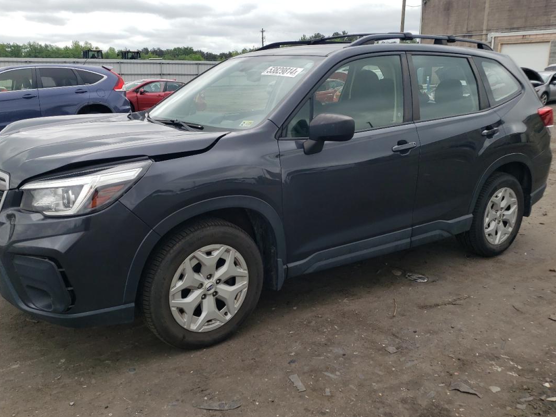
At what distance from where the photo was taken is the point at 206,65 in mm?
37491

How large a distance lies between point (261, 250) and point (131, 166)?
3.45 feet

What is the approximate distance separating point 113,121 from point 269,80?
3.87 feet

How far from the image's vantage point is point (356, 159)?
357 cm

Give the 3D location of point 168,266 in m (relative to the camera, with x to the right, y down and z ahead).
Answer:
(-0.60, 0.32, 2.88)

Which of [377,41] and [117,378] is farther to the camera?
[377,41]

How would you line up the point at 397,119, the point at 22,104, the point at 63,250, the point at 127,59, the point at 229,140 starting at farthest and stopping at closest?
the point at 127,59, the point at 22,104, the point at 397,119, the point at 229,140, the point at 63,250

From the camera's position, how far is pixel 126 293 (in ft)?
9.32

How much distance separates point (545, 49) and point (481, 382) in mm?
38742

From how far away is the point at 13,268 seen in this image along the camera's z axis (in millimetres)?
2724

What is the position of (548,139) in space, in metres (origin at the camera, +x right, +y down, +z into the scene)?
(2.54, -0.65, 5.00)

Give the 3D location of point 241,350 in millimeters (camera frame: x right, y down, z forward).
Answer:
(-224, 856, 3203)

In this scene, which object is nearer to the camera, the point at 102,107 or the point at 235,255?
the point at 235,255

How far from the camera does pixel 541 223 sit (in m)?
6.04

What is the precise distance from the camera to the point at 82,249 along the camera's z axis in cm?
264

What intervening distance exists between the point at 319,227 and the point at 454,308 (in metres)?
1.22

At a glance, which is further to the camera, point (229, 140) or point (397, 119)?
point (397, 119)

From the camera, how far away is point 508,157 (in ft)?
15.0

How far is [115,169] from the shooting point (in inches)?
108

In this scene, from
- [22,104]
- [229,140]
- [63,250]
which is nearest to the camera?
[63,250]

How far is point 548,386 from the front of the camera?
9.50 feet

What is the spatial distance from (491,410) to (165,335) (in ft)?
5.77

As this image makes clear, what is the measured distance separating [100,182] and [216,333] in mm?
1153
